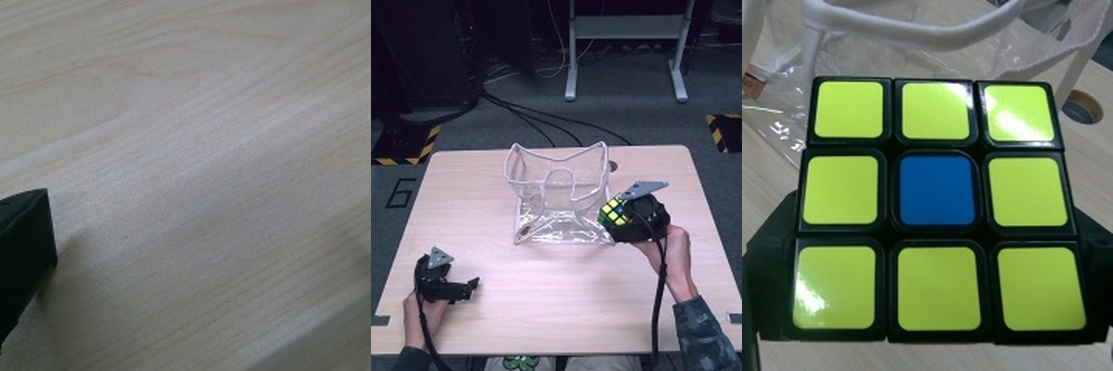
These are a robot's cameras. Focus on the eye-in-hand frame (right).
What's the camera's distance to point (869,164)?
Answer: approx. 0.07 meters
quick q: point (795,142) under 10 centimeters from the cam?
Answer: no
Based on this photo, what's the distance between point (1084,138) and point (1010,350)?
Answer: approx. 0.22 meters
